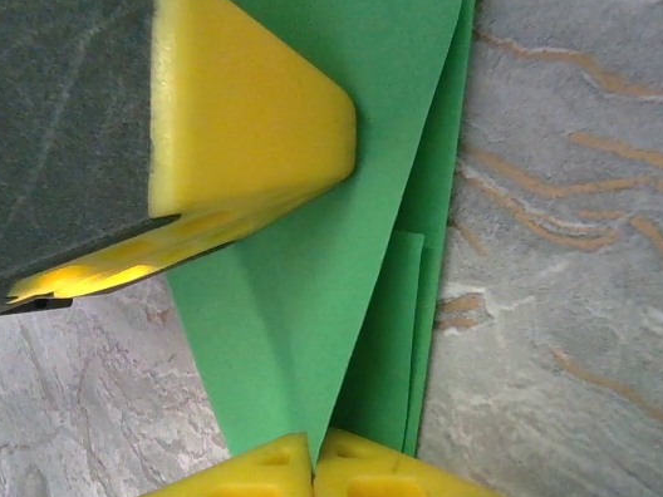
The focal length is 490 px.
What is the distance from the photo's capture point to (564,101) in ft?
0.243

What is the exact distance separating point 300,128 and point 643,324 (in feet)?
0.185

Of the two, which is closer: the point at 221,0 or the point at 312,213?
the point at 221,0

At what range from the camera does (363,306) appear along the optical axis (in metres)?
0.086

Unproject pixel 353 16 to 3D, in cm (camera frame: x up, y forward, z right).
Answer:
(4.3, 9.2, 0.4)

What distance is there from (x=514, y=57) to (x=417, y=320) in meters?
0.045

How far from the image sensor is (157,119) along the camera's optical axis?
0.063 metres

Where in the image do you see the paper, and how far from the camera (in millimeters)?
(296, 308), 97 millimeters

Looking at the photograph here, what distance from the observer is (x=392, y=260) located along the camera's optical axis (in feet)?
0.281

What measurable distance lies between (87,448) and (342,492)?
0.413ft

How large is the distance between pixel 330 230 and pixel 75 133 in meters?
0.046

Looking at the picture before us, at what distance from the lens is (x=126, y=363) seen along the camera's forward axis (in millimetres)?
144

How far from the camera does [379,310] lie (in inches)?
3.40

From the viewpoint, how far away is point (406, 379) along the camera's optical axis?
8.3 cm

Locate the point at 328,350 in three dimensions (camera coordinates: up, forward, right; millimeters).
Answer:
(-19, 90, -1)

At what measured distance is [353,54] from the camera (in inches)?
3.61

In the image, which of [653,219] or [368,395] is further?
[368,395]
